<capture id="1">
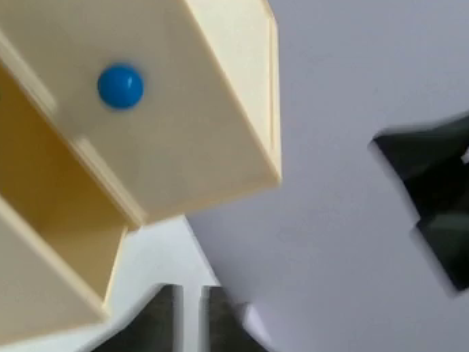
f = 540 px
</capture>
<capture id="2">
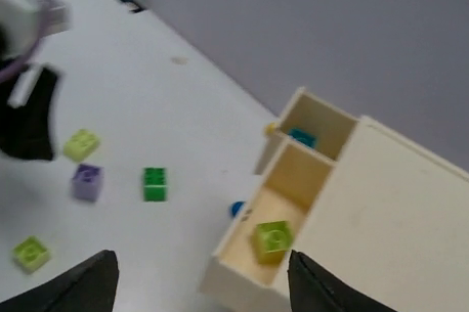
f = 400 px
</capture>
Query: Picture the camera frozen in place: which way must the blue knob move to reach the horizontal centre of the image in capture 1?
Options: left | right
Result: right
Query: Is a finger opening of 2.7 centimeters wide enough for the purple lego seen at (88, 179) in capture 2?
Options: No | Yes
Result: No
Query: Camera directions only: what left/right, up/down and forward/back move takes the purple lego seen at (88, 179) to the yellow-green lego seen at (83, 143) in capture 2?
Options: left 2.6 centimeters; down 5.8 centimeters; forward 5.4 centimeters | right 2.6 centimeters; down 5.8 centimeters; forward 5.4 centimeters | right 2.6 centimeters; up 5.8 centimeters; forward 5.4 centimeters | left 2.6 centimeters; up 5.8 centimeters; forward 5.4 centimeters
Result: left 2.6 centimeters; up 5.8 centimeters; forward 5.4 centimeters
